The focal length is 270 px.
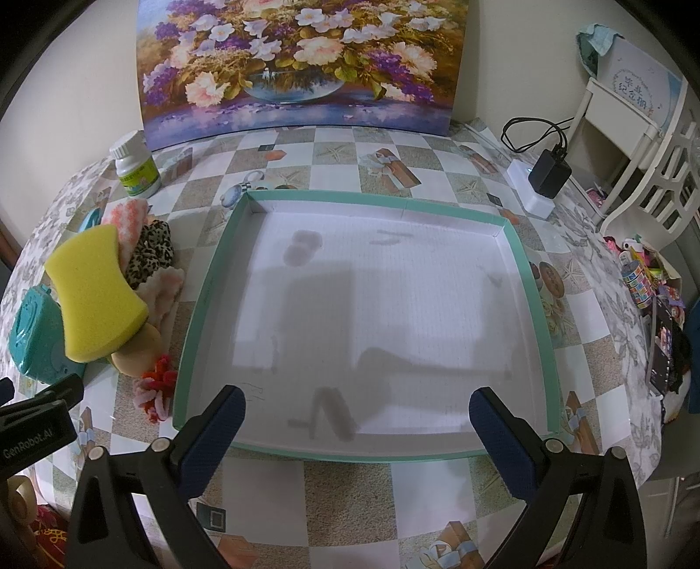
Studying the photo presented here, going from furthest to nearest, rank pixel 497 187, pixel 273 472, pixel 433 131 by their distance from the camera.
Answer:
pixel 433 131
pixel 497 187
pixel 273 472

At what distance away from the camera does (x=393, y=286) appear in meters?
0.238

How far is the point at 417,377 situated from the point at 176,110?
1.886 ft

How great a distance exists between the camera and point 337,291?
9.10 inches

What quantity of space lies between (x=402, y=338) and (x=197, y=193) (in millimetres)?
315

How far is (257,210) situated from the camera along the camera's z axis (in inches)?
10.55

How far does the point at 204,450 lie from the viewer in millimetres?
68

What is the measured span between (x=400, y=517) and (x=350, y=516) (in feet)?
0.116

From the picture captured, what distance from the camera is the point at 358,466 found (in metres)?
0.167

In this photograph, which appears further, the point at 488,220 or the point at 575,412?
the point at 488,220

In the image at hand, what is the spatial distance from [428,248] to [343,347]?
0.135 m

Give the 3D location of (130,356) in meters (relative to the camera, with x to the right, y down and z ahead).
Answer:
(-0.174, 0.037, 0.153)

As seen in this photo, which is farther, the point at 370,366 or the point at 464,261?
the point at 464,261

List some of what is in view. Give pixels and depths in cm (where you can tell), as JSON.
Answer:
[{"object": "leopard-print cloth", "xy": [151, 252], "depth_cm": 21.4}, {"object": "flower painting", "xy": [298, 66]}, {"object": "round beige puff", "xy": [136, 350], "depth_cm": 15.7}, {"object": "charger", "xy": [545, 177], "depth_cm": 28.4}, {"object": "shallow teal-rimmed tray", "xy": [532, 280], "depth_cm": 22.4}]

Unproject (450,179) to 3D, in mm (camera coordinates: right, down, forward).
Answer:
(135, -182, 331)

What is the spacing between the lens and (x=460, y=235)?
27.6cm

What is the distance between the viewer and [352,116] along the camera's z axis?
38.2 cm

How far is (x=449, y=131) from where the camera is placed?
1.396 ft
